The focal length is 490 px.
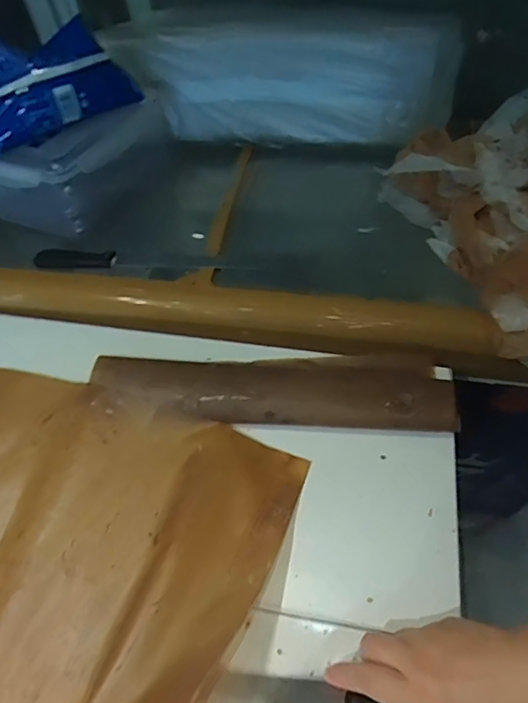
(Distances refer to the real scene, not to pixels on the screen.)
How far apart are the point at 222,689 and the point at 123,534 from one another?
16.1cm

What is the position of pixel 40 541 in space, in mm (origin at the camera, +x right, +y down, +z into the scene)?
(-220, 187, 480)

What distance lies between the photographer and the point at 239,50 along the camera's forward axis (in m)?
0.752

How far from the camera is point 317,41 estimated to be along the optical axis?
2.382 feet

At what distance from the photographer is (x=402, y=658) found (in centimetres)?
37.0

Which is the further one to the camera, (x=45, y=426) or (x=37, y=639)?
(x=45, y=426)

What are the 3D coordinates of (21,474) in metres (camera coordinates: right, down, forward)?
(-0.260, 0.132, 0.521)

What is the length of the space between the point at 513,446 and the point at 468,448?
0.066 m

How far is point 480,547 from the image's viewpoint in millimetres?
1322

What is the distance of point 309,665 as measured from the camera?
0.426 m

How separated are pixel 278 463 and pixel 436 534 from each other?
0.167 metres

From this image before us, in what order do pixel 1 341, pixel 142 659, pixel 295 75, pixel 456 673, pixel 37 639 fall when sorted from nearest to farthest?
1. pixel 456 673
2. pixel 142 659
3. pixel 37 639
4. pixel 1 341
5. pixel 295 75

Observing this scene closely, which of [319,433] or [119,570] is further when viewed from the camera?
[319,433]

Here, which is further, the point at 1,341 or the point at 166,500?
the point at 1,341

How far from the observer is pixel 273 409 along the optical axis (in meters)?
0.532

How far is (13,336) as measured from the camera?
0.643m

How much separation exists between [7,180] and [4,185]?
0.036 ft

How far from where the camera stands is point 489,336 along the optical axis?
555 mm

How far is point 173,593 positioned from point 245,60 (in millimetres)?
749

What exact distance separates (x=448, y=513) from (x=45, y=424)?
43.9 centimetres

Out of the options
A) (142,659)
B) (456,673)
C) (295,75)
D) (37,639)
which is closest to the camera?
(456,673)

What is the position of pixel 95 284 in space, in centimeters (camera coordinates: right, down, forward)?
(-23.0, -9.1, 65.9)

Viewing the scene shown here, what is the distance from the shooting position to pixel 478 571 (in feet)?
4.387
